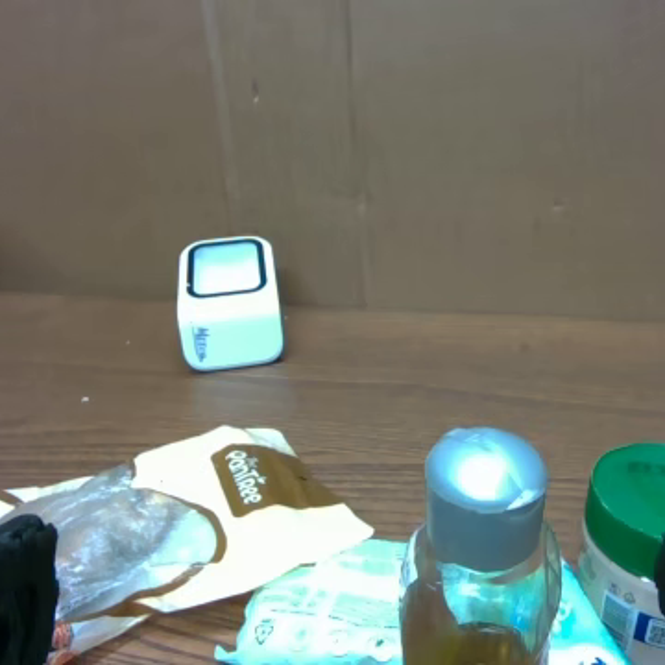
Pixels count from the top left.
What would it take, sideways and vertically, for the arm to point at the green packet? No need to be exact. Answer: For the TCP to aim directly at the green packet, the required in-plane correction is 2 centimetres left and 16 centimetres down.
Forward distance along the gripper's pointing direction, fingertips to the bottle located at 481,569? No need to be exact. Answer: Measured along the approach axis, the fingertips are short of the bottle located at 481,569 by 4 centimetres.
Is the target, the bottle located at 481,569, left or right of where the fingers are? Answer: To bring the tool in line with the bottle located at 481,569, nudge it right.
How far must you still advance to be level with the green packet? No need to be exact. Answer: The forward distance from the fingertips along the tool axis to the green packet is 12 centimetres.
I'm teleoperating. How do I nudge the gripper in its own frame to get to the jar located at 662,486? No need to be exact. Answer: Using the gripper's own axes, the move from the fingertips to the jar located at 662,486 is 13 centimetres right, 10 centimetres down and 14 centimetres forward.
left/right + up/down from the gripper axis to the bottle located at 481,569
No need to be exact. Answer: To center the bottle located at 481,569 on the tool axis, the gripper moves 3 centimetres right and 4 centimetres down.
